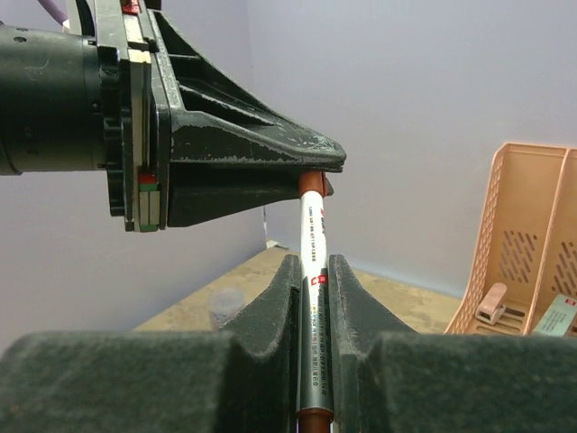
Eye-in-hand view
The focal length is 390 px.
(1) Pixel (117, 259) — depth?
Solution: 25.5 inches
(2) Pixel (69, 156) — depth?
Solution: 6.4 inches
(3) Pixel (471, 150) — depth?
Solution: 23.2 inches
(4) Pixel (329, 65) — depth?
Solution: 27.2 inches
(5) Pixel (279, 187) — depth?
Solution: 7.1 inches
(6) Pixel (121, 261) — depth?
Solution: 25.6 inches
